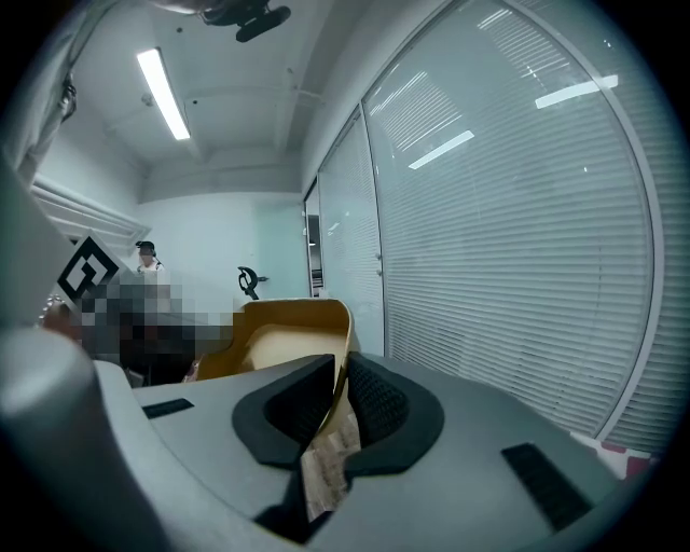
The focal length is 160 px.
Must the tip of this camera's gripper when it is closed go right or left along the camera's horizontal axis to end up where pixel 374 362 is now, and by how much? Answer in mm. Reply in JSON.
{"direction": "right", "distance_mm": 26}

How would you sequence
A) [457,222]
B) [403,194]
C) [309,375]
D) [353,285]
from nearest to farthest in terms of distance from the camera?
[309,375], [457,222], [403,194], [353,285]

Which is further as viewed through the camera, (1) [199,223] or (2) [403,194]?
(1) [199,223]

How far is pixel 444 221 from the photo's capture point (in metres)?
0.543

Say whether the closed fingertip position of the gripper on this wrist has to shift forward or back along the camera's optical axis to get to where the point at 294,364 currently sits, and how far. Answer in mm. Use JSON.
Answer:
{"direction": "back", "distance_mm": 21}

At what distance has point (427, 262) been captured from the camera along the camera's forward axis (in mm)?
636

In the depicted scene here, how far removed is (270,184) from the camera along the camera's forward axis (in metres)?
2.442

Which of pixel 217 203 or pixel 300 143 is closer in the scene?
pixel 217 203

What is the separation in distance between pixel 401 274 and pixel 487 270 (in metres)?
0.401

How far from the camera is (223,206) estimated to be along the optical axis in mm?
2159

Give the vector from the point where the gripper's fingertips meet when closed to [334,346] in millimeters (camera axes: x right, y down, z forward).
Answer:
(0, 17, 36)

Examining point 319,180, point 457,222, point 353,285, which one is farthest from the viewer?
point 319,180

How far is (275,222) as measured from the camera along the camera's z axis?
2494mm

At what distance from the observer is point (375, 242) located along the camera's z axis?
3.108 feet

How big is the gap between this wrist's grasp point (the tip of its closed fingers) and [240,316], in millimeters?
129

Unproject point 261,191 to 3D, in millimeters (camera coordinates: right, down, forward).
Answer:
(-1354, -1332, 2388)

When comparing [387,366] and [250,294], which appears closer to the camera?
[387,366]

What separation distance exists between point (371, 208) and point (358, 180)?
0.281 m

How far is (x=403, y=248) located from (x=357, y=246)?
441 millimetres

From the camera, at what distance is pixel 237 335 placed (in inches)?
6.38

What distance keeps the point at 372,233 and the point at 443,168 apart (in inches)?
21.13

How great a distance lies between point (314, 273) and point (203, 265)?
1802mm

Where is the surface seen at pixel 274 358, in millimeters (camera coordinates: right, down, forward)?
(-72, 92, 152)

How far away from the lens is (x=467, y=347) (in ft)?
1.576

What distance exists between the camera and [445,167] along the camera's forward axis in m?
0.493

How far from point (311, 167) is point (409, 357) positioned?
8.026ft

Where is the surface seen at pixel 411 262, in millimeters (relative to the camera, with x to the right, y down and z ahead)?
(317, -40, 719)
